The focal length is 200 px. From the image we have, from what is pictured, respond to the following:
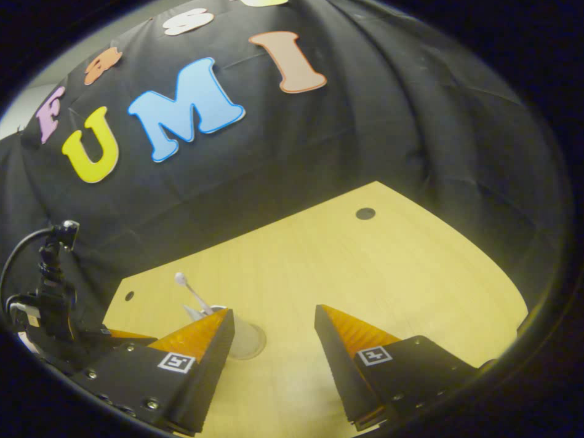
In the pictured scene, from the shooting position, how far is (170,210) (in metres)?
0.606

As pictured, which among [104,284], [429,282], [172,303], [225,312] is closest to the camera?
[225,312]

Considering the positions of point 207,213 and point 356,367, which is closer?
point 356,367

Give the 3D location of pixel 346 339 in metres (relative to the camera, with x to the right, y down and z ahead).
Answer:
(0.033, 0.073, 0.090)

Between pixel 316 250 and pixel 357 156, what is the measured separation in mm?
395

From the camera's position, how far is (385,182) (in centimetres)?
67.4

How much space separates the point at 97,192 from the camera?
50.0cm

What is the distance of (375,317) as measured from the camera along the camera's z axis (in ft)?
0.850

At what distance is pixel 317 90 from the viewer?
0.497m

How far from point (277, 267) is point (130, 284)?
2.151ft

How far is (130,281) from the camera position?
0.613m

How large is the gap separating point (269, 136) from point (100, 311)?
3.913ft

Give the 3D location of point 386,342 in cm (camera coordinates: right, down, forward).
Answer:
(5.6, 7.3, 8.2)

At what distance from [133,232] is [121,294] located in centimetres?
30.4

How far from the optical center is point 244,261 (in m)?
0.498

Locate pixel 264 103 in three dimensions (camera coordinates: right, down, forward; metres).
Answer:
(-0.062, -0.373, 0.482)

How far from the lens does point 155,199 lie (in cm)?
58.0

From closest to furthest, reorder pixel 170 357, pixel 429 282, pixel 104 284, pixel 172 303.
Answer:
pixel 170 357
pixel 429 282
pixel 172 303
pixel 104 284

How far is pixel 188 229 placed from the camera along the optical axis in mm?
646

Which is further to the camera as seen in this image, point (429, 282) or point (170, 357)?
point (429, 282)

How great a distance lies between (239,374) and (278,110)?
27.09 inches

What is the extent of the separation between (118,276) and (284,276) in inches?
34.08
